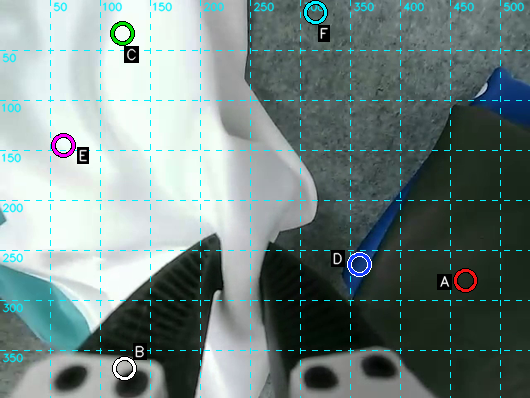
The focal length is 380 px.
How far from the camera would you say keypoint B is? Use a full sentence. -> The range from the camera to keypoint B is 7.4 cm.
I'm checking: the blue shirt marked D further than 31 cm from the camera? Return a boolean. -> false
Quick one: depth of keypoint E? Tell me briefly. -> The camera depth at keypoint E is 18.1 cm.
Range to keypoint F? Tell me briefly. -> Keypoint F appears at a camera distance of 18.0 cm.
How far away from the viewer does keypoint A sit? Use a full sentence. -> The range from the camera to keypoint A is 18.4 cm.
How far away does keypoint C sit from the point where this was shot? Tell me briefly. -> The depth of keypoint C is 16.7 cm.
